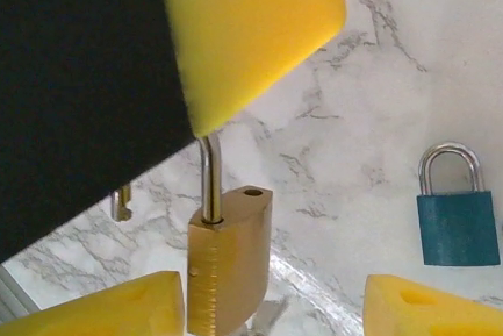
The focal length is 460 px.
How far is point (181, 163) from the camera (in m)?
0.215
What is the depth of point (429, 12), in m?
0.171
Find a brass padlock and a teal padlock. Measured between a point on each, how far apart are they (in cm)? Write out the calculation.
Brass padlock: at (230, 227), depth: about 8.8 cm
Teal padlock: at (458, 220), depth: about 15.3 cm
Difference across the image: about 7.2 cm
Depth difference = 15.3 - 8.8 = 6.5 cm
Total distance = sqrt(difference across the image^2 + depth difference^2) = sqrt(7.2^2 + 6.5^2) = 9.7 cm
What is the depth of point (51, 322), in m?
0.071
